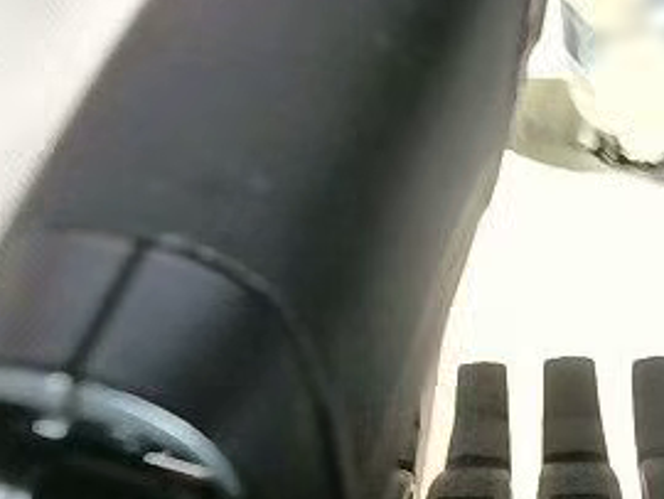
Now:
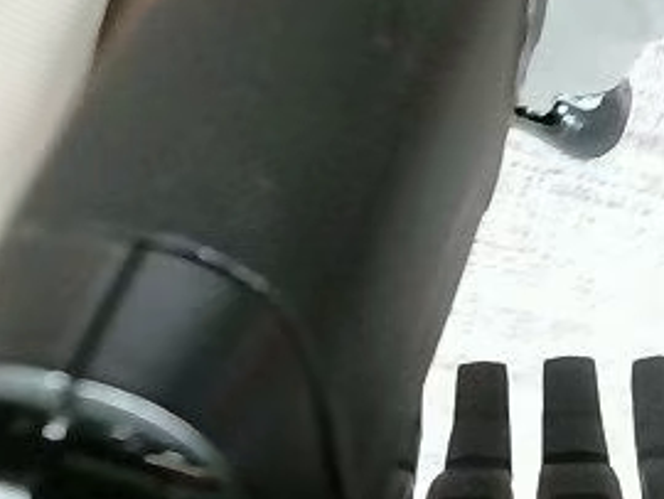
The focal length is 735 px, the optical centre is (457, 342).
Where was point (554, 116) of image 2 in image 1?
out of view
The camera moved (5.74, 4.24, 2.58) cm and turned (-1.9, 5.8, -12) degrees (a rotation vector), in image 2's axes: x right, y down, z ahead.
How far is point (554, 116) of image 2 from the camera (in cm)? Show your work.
Same point in image 1: out of view, so can't triangulate
Depth by eye ≈ 58.8 cm
